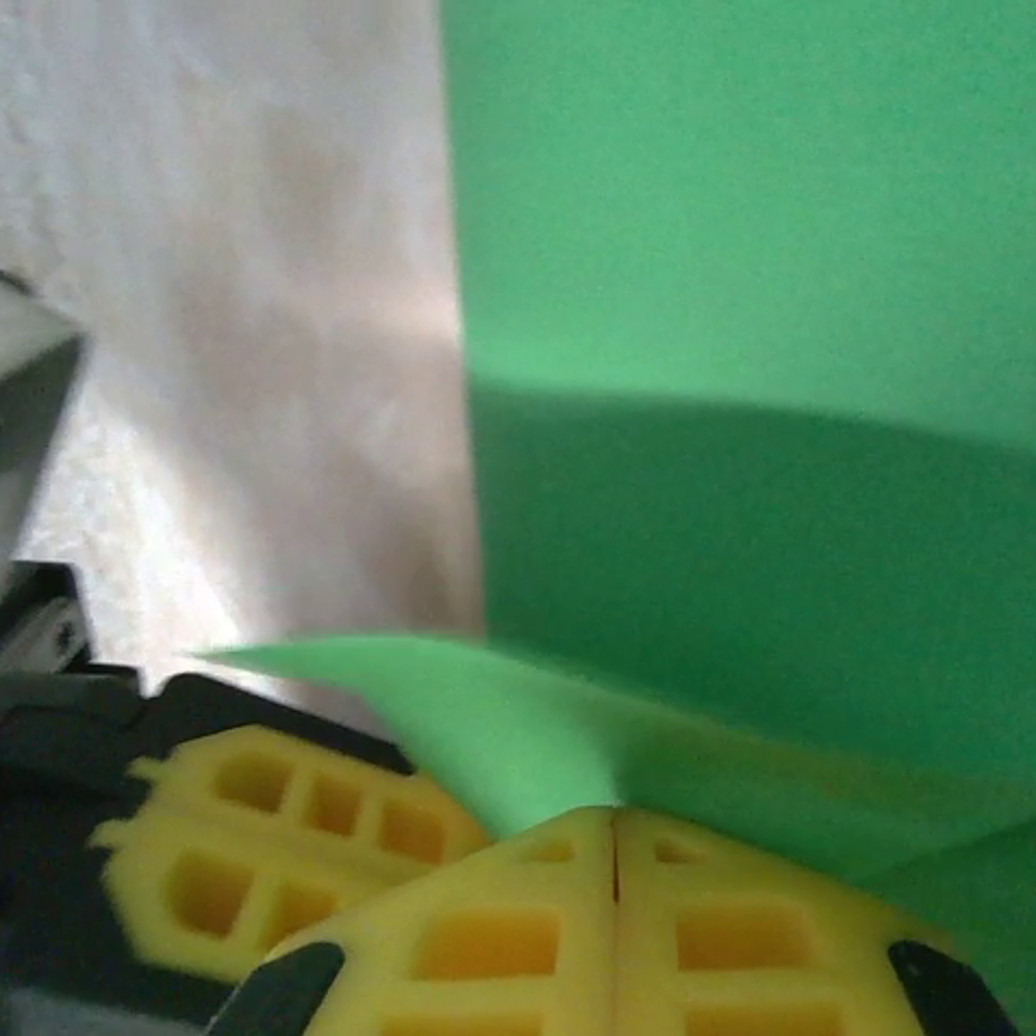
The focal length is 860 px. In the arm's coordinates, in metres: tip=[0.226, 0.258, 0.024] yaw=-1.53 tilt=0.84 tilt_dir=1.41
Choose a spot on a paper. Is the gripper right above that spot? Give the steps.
Paper: pixel (889, 261)
Spot straight below the gripper: (688, 806)
Error right in the image ≈ 0.021 m
Error up in the image ≈ 0.061 m
Image right, in the arm's axes = (cos(yaw), sin(yaw)) = (cos(-1.53), sin(-1.53)) = (0.041, -0.999)
Image up, in the arm's axes = (-sin(yaw), cos(yaw)) = (0.999, 0.041)
Move = error right × image right + error up × image up = 0.021 × (0.041, -0.999) + 0.061 × (0.999, 0.041) = (0.062, -0.018) m
New position = tip + move = (0.226, 0.258) + (0.062, -0.018) = (0.288, 0.240) m
Length of the move = √(0.062² + (-0.018)²) = 0.065 m
Lined up (within 0.02 m)? 0.065 ≥ 0.02, so no
